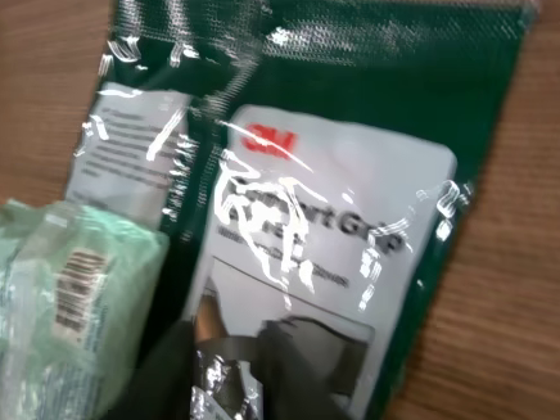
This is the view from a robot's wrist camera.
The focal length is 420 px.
Lining my fingers up with the pale teal packet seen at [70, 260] takes a sideways move of 5.1 centimetres left.
The forward offset of the pale teal packet from the gripper's fingertips along the tool axis is 4.0 centimetres.
